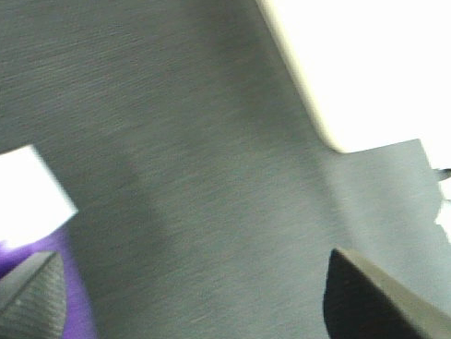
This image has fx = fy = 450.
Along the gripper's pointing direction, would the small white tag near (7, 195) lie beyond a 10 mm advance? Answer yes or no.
Yes.
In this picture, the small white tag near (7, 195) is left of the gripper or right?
Left.
